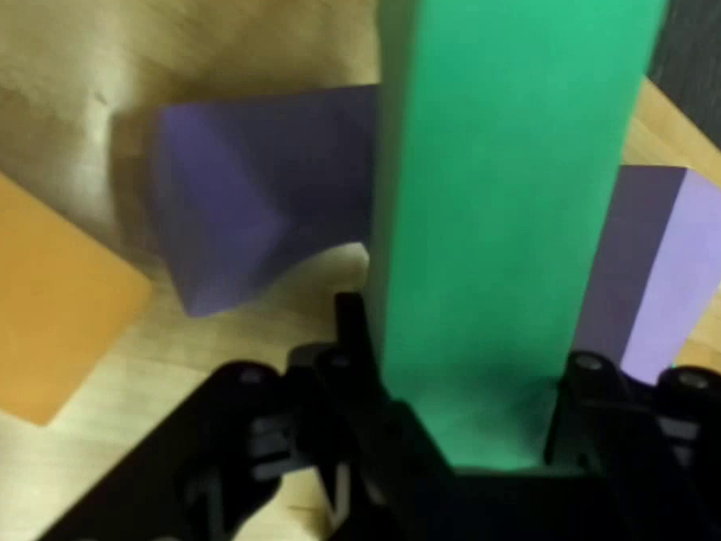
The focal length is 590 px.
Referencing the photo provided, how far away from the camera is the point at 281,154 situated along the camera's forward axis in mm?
141

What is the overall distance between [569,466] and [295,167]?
87 mm

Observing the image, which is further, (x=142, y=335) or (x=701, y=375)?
(x=142, y=335)

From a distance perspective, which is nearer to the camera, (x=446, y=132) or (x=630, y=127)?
(x=446, y=132)

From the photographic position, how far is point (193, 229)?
0.437 ft

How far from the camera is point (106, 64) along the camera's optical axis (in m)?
0.14

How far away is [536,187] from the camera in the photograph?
99 millimetres

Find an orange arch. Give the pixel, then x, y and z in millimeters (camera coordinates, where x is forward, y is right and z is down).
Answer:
(14, 258), at (106, -65, -2)

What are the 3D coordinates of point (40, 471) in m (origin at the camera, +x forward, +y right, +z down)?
(0.154, -0.086, 0.054)

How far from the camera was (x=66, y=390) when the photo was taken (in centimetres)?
11.7

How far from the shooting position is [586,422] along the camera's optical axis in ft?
0.34

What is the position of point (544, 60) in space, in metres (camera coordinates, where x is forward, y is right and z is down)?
(0.088, 0.027, -0.031)

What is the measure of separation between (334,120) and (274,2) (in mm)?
45

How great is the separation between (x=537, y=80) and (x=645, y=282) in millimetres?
174

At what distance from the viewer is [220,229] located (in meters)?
0.13

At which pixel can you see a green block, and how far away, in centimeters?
(509,180), 9.8 centimeters

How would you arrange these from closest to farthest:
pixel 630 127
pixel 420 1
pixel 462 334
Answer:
1. pixel 420 1
2. pixel 462 334
3. pixel 630 127

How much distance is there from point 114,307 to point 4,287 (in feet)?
0.07

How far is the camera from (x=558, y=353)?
0.12 meters
